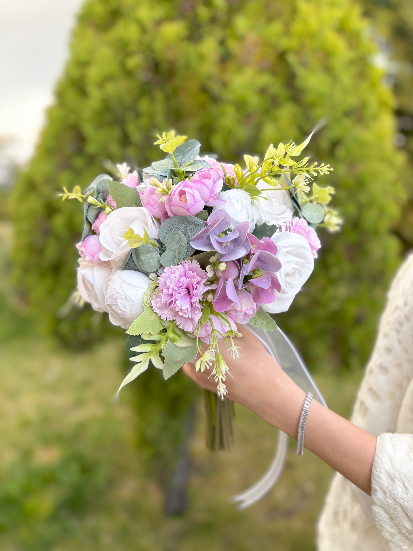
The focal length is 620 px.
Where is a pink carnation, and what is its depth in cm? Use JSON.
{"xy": [180, 294], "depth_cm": 55.5}
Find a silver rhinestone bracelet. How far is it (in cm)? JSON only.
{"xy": [303, 423], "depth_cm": 62.1}
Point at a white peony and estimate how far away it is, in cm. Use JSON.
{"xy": [291, 268], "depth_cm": 57.0}
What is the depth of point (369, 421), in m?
0.774
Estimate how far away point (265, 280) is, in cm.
55.8
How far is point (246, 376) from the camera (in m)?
0.642
